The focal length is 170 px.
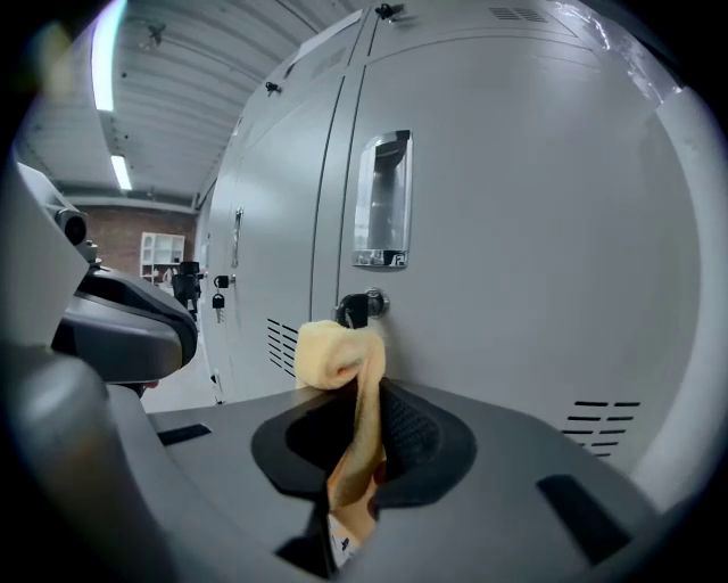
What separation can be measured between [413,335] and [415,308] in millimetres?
18

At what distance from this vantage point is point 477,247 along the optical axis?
3.33 inches

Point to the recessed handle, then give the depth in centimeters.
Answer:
(381, 200), 11.4 centimeters

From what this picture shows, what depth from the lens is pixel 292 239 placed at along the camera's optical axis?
169mm

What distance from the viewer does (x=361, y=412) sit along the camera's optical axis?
3.72 inches

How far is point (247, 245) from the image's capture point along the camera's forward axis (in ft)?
0.77

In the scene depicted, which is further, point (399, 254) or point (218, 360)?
point (218, 360)

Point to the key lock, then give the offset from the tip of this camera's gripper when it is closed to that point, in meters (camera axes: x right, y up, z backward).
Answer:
(365,304), offset (0.006, 0.046, -0.002)

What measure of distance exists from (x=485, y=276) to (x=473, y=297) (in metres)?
0.01

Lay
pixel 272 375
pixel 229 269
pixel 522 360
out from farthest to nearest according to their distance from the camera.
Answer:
pixel 229 269, pixel 272 375, pixel 522 360

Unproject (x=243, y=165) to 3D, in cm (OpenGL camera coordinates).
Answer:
(-25.8, 26.7, -26.6)

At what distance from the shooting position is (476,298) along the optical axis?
0.09 m

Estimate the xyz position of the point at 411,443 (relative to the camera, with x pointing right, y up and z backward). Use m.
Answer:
(0.020, -0.068, -0.062)

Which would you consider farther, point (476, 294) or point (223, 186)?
point (223, 186)

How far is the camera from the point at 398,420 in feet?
0.25

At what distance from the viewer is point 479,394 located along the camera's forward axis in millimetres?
85

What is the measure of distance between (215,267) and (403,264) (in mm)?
493

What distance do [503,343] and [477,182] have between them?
93 millimetres

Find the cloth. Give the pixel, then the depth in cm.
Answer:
(338, 355), 9.0 cm

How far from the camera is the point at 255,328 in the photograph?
0.763ft
